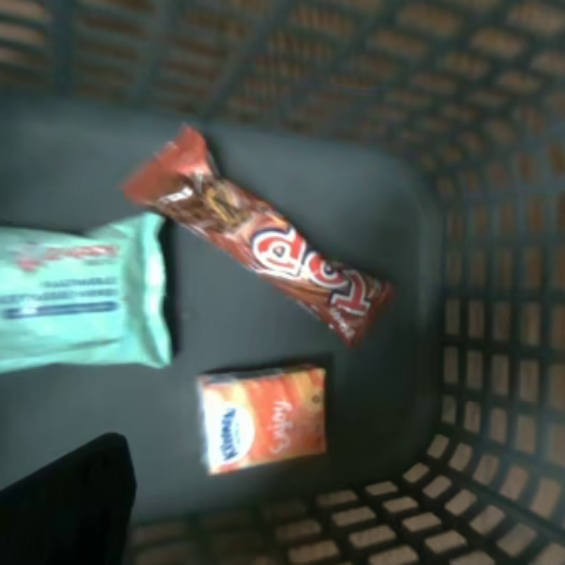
I'm curious how long the orange packet is.
A. 72 mm
B. 157 mm
-> A. 72 mm
teleop here, will the orange packet fit between the pads at 100 mm open?
A. Yes
B. No
-> A. Yes
Looking at this photo, what's the depth of the orange packet?
A. 172 mm
B. 96 mm
C. 53 mm
D. 311 mm
-> D. 311 mm
